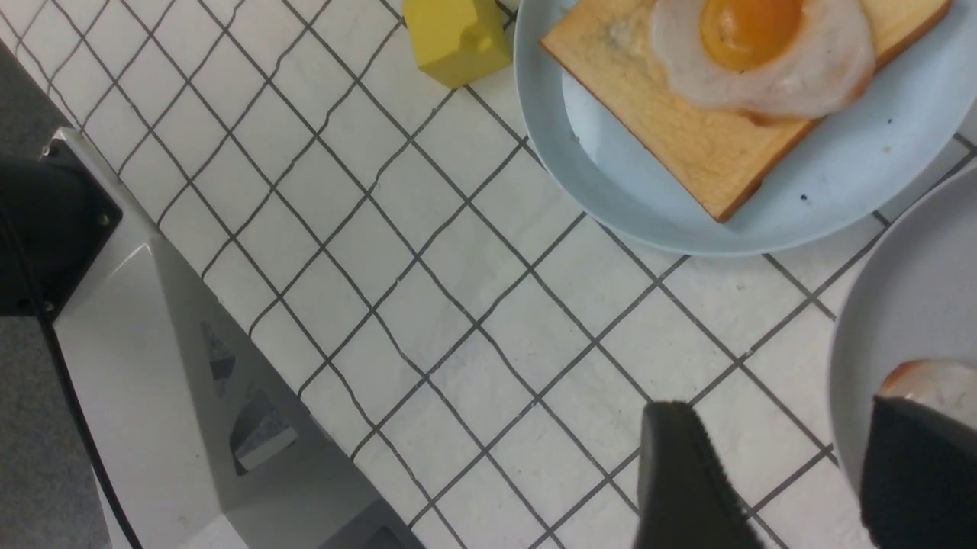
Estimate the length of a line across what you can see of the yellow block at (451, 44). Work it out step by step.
Real size ~ 4.7 cm
Edge pixels: (411, 44), (510, 44)
Size in pixels = 510 - 411 = 99 px
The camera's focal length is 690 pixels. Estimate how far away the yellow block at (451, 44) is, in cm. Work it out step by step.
Distance = focal length * real size / size in pixels = 690 * 4.7 / 99 = 32.8 cm
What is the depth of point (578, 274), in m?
0.327
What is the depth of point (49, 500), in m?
1.443
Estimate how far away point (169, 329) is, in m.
0.461
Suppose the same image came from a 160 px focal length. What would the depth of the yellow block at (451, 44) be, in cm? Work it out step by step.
Distance = focal length * real size / size in pixels = 160 * 4.7 / 99 = 7.6 cm
